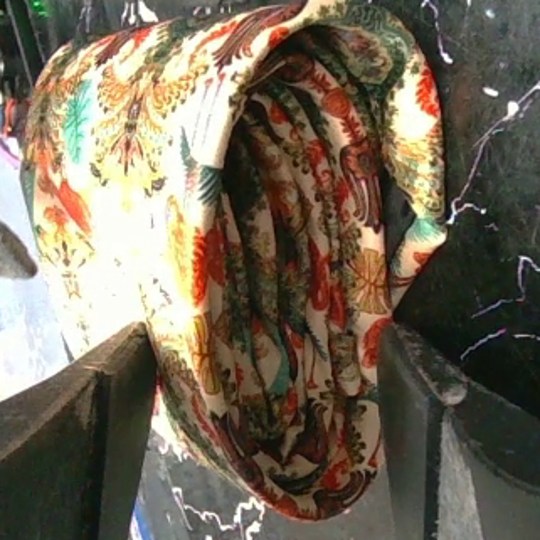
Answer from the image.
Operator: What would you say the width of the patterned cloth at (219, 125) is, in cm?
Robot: About 8 cm.
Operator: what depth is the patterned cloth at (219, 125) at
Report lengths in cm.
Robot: Approximately 11 cm.
